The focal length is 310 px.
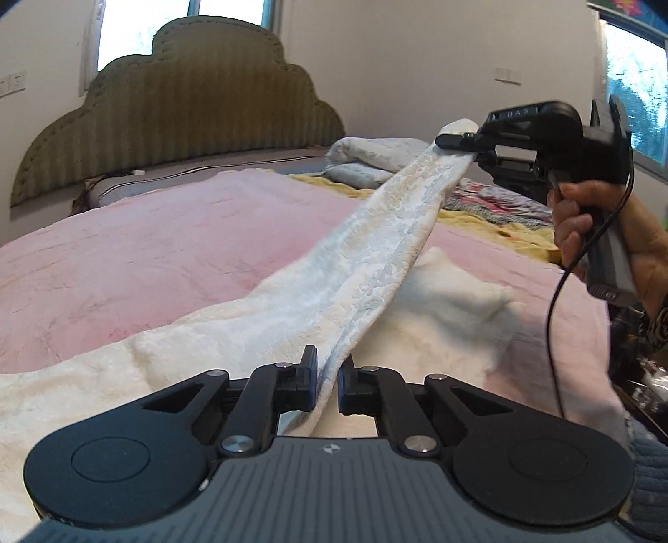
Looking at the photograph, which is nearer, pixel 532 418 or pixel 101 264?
pixel 532 418

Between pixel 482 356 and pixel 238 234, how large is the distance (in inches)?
13.68

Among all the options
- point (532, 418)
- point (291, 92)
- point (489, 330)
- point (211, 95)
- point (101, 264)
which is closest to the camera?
point (532, 418)

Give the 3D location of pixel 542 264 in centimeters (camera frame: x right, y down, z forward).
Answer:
(34.9, -3.1, 43.3)

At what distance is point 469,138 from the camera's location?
0.233m

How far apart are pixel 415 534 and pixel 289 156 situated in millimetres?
1779

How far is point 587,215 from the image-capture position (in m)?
0.170

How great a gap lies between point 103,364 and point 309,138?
198.0cm

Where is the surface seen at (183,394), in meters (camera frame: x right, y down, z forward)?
(-0.043, 0.033, 0.081)

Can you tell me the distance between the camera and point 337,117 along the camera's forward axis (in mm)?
2002

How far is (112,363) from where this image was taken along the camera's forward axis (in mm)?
179

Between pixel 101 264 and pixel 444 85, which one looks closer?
pixel 101 264

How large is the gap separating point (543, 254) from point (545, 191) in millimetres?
335

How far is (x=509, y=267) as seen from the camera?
414mm

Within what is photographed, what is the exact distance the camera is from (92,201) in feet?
2.785

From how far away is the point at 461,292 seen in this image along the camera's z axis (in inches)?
12.80

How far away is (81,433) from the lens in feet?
0.164

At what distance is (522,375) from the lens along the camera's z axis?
0.223 m

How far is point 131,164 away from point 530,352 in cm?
148.2

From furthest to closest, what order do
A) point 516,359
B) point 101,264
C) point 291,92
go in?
point 291,92 → point 101,264 → point 516,359

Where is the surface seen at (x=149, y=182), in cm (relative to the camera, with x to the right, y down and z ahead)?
(-61.3, -33.8, 89.8)

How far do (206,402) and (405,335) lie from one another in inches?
8.13

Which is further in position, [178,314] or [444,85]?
[444,85]
